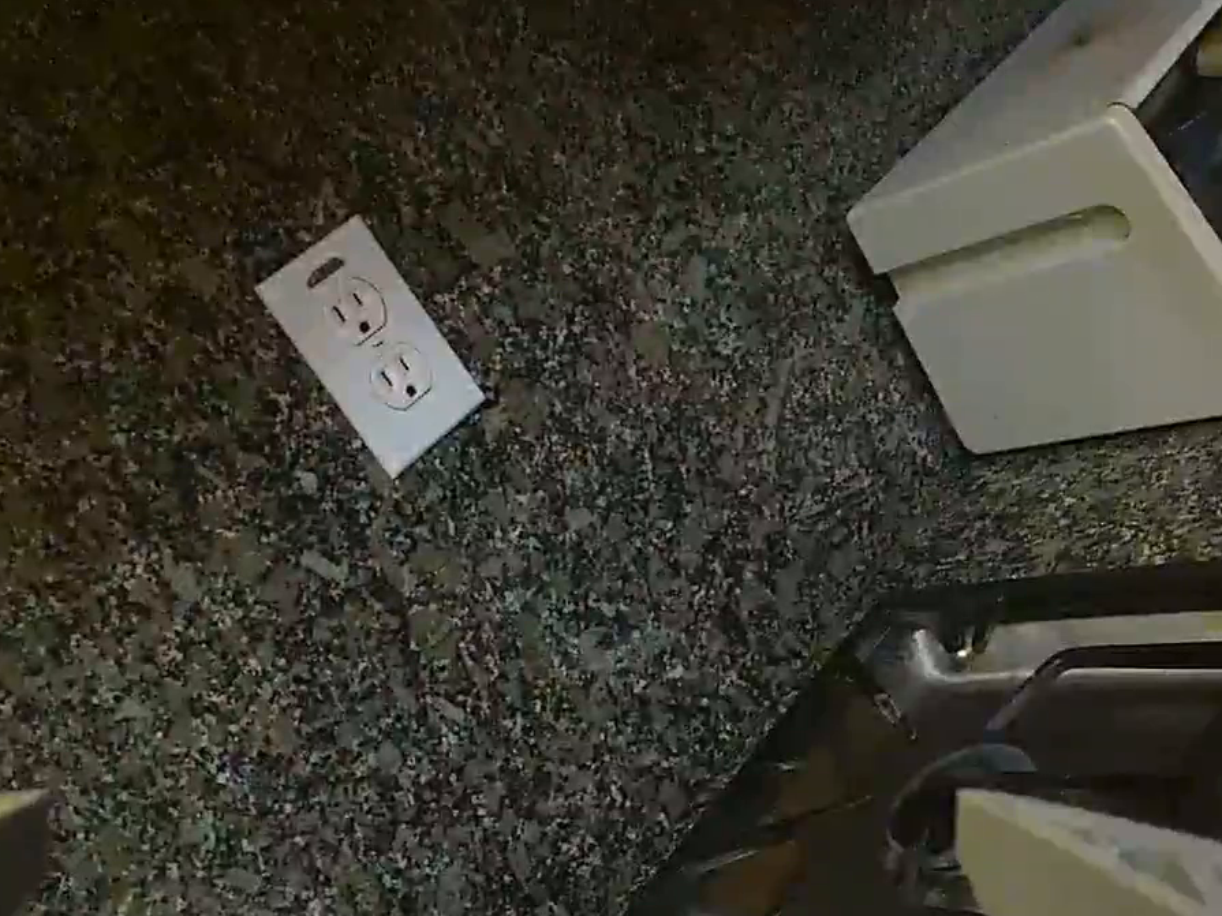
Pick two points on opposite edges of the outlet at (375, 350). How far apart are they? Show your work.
Real span ~ 11.0 cm
Endpoints: (306, 252), (437, 437)
Span in the image = sqrt((437 - 306)**2 + (437 - 252)**2) = 227 px
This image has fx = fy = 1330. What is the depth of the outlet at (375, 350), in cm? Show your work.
Depth = focal length * real span / span in the image = 1330 * 11.0 / 227 = 64.4 cm
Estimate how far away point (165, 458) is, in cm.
58.8
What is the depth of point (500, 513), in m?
0.673
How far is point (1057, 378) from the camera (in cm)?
76.7
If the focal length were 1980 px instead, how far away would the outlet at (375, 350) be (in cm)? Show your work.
Depth = focal length * real span / span in the image = 1980 * 11.0 / 227 = 95.9 cm
